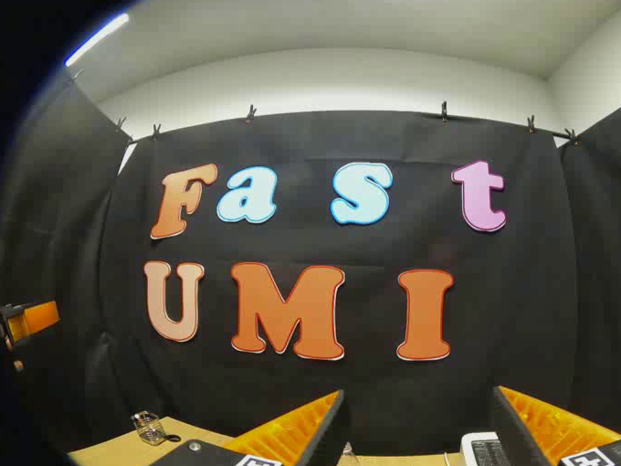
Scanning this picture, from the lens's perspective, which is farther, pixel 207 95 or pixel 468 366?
pixel 207 95

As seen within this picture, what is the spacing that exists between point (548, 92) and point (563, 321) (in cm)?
274.2

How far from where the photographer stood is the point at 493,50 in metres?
1.91

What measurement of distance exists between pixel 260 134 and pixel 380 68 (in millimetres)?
1814

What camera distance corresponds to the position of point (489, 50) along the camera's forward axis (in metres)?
1.94

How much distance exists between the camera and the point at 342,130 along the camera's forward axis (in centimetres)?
112.8

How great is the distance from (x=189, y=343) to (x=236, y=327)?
0.759 ft

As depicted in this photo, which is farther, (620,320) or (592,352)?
(592,352)

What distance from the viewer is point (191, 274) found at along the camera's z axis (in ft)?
3.25

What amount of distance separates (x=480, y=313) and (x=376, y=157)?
2.365 ft

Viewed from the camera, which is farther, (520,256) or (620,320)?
(520,256)

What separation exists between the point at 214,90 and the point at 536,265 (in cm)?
284.1

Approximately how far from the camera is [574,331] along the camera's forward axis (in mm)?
630

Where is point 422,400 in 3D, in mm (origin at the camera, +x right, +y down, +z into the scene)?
(307, 592, 726)

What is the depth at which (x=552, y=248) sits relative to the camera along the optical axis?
0.77 meters

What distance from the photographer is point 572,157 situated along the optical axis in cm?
85.3

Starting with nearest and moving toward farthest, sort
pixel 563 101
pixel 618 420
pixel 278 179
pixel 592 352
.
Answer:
pixel 618 420, pixel 592 352, pixel 278 179, pixel 563 101

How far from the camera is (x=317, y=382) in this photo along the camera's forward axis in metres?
0.81

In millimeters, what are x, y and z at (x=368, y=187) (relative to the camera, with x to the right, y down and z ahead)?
(186, -172, 959)

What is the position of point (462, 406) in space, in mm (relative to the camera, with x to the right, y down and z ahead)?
(437, 629, 687)

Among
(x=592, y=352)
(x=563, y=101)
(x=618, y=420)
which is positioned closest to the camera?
(x=618, y=420)

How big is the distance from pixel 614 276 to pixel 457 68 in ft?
8.54

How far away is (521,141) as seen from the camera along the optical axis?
978mm
